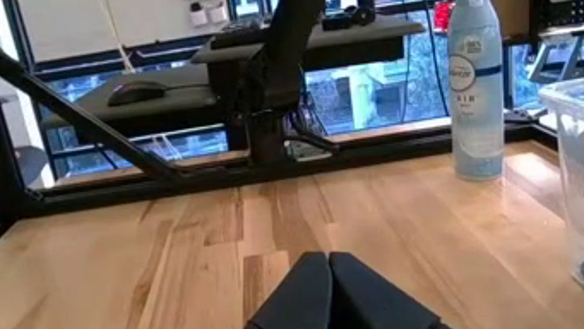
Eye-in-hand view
> Distance of point (413, 45) from the lens? I need it in mm. Digits only.
1180
> How far apart, point to point, are point (413, 45) and point (62, 29)? I need it in mm. Digits only.
2775
> Determine whether point (182, 223) is positioned at a distance of less than 420 millimeters from the camera. True or false?
False
